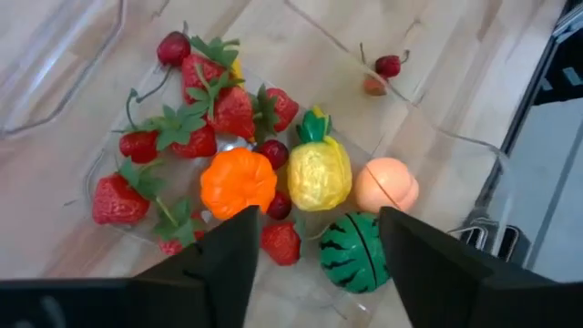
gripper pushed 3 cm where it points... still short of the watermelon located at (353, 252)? Yep
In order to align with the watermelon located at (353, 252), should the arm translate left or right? Right
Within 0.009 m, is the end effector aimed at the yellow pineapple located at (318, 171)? Nope
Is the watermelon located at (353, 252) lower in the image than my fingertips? Yep
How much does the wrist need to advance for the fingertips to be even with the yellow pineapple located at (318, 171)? Approximately 9.6 cm
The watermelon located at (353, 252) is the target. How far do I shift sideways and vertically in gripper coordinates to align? Right by 3.2 cm, down by 7.1 cm
